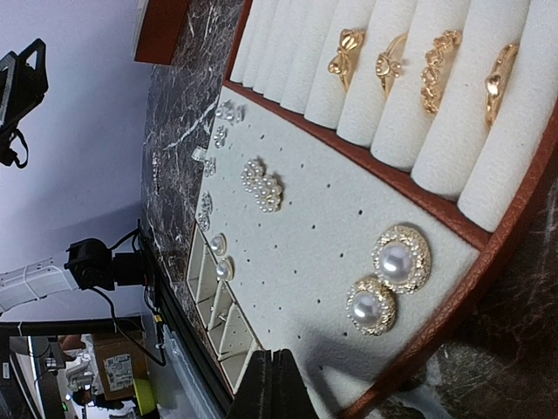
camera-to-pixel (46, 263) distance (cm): 42.4
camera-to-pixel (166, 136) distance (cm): 39.7
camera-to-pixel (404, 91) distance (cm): 6.3
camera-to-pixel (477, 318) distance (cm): 6.5
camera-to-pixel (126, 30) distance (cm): 58.7
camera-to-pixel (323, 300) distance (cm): 8.8
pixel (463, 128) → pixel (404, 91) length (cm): 1.8
